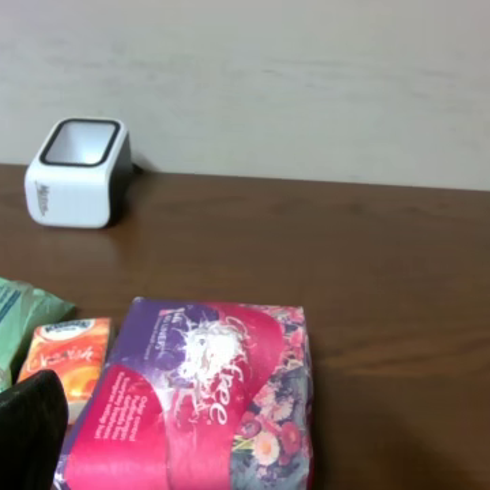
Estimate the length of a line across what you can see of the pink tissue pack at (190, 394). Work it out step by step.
Physical size ~ 11.3 cm
Endpoints: (94, 394), (312, 394)
Apparent size = 312 - 94 = 218 px
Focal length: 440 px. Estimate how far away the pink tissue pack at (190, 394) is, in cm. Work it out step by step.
Distance = focal length * physical size / apparent size = 440 * 11.3 / 218 = 22.8 cm
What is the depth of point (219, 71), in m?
0.525
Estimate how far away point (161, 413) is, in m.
0.216
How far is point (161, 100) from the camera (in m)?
0.545
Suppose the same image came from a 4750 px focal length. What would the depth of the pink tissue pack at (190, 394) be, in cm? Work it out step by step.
Distance = focal length * physical size / apparent size = 4750 * 11.3 / 218 = 246.2 cm
